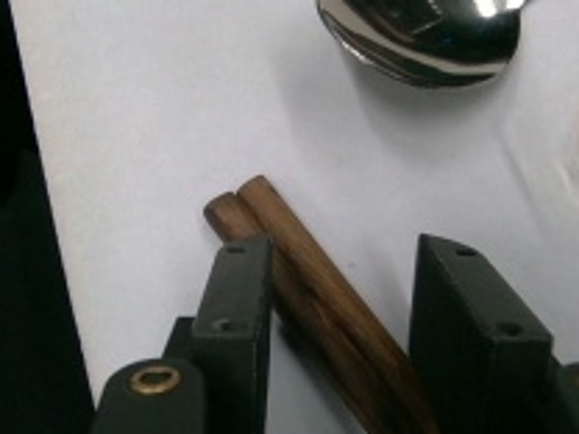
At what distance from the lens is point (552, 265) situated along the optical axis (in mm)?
115

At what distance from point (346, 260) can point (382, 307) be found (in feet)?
0.04

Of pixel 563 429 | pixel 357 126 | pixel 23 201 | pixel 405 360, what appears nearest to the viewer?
pixel 563 429

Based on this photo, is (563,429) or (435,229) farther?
(435,229)

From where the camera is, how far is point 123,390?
63mm

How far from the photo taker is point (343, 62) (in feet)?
0.43

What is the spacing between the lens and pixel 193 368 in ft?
0.22

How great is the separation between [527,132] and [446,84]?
0.02m

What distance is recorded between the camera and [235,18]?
0.447ft

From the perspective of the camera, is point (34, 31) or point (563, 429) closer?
point (563, 429)

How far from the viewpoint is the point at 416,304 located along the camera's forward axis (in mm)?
91

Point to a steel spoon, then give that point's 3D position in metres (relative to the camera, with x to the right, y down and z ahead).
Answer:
(418, 23), at (0.026, -0.038, 0.122)

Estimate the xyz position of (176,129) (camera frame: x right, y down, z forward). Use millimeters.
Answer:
(-23, -18, 125)

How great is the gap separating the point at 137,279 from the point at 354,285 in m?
0.04

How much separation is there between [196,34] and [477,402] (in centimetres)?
9.9

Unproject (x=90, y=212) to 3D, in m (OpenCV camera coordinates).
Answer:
(-0.039, -0.001, 0.118)

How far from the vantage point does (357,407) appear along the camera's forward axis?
10.3 cm

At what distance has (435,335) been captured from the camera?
0.08 metres
